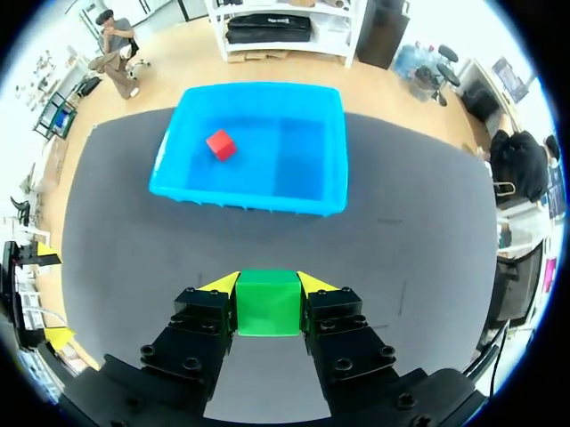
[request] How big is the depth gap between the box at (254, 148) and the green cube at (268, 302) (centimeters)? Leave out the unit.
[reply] 17.9
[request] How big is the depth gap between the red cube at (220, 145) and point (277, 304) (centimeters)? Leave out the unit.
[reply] 14.9
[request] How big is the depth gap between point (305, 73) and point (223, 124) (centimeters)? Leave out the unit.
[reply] 91.5
